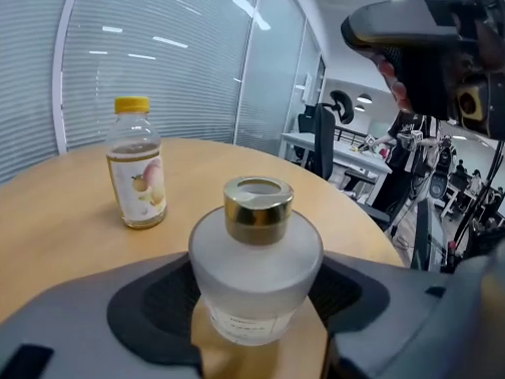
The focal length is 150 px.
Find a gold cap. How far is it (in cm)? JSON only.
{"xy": [258, 204], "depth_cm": 4.9}
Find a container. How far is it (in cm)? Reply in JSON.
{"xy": [132, 141], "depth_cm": 13.9}
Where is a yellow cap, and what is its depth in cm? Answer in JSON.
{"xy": [124, 104], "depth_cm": 12.2}
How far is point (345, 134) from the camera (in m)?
3.985
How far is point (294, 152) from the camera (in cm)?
274.7
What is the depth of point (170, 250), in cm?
16.3
